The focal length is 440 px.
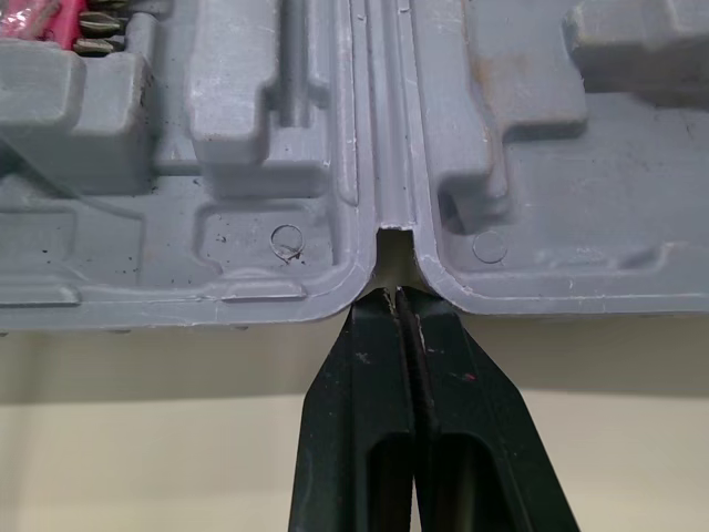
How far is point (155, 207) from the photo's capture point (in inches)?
4.06

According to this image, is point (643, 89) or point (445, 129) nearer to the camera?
point (445, 129)

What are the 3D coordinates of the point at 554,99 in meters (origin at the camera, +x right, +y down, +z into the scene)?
(0.050, -0.042, 0.110)

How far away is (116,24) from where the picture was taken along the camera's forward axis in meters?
0.106

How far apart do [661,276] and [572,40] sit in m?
0.063

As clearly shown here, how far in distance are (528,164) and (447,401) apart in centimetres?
7.2

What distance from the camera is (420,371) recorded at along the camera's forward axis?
0.066 metres

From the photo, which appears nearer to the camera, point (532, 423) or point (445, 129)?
point (532, 423)

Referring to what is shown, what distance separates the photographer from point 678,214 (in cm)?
10.7

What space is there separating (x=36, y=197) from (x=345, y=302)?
7.9cm

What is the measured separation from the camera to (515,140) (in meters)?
0.110

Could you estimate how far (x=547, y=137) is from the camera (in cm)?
11.1

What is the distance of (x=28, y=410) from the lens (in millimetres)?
96

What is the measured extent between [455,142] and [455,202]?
0.044 feet

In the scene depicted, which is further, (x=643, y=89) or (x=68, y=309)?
(x=643, y=89)

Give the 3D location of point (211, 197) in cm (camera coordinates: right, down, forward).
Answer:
(-3.5, -1.6, 10.5)

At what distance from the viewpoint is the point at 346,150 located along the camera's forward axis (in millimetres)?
94

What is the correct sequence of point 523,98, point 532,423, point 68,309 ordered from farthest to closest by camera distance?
point 523,98
point 68,309
point 532,423

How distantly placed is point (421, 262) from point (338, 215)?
2.0cm

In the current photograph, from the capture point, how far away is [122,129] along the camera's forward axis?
9.4 cm

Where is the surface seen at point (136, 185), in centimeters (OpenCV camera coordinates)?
(-5.2, -1.8, 10.2)

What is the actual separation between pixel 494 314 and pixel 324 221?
0.044m

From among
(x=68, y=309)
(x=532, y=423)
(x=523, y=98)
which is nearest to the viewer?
(x=532, y=423)
